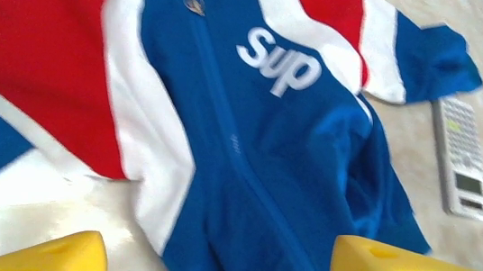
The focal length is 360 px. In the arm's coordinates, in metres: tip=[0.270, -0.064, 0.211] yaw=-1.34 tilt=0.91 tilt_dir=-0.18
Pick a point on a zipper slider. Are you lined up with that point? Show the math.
Zipper slider: pixel (193, 2)
Going straight down, the gripper lands at: (101, 252)
Gap right in the picture ≈ 0.062 m
Gap up in the picture ≈ 0.233 m
Picture right, in the arm's axes = (cos(yaw), sin(yaw)) = (cos(-1.34), sin(-1.34)) = (0.229, -0.973)
Picture up, in the arm's axes = (-sin(yaw), cos(yaw)) = (0.973, 0.229)
Move = gap right × picture right + gap up × picture up = 0.062 × (0.229, -0.973) + 0.233 × (0.973, 0.229) = (0.241, -0.007) m
Target = tip + move = (0.270, -0.064) + (0.241, -0.007) = (0.511, -0.071) m
Length of the move = √(0.241² + (-0.007)²) = 0.241 m
Lined up (within 0.02 m)? 0.241 ≥ 0.02, so no
